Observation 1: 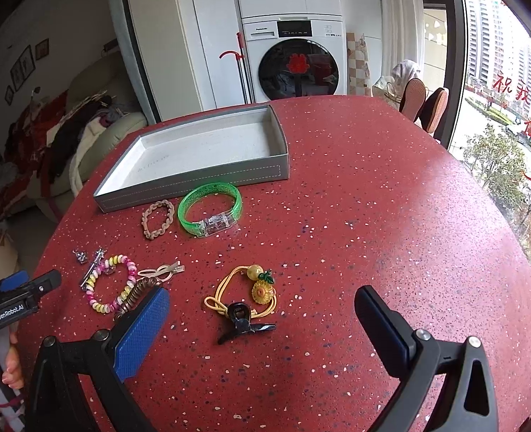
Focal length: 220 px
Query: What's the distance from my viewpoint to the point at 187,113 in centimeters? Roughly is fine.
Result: 105
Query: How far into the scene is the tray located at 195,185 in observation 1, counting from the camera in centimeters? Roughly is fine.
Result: 26
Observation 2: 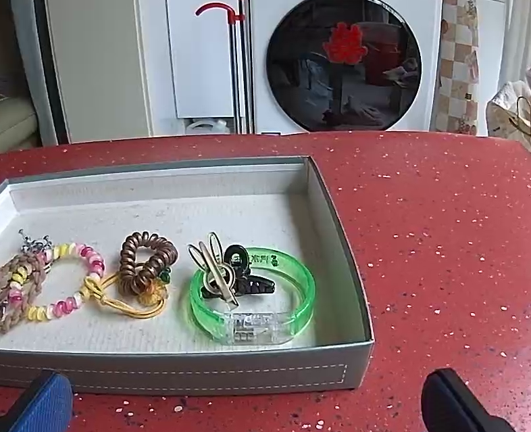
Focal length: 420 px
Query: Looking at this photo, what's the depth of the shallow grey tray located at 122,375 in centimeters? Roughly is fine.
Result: 18
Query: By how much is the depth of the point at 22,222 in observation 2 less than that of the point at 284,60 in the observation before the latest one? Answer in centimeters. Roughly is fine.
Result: 72
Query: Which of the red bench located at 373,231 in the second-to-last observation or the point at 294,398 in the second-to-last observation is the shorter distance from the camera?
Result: point at 294,398 in the second-to-last observation
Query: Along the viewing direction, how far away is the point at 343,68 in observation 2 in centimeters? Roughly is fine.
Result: 123
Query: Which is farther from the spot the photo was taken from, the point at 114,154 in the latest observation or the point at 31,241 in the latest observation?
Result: point at 114,154 in the latest observation
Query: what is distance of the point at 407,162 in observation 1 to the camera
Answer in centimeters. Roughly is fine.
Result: 28
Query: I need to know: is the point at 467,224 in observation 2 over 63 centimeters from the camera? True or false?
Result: False.
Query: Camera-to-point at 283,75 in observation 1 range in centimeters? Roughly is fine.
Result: 113
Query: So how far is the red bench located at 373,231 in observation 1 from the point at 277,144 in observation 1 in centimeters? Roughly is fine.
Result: 20
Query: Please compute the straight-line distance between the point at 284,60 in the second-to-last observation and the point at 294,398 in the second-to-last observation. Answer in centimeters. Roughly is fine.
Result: 141
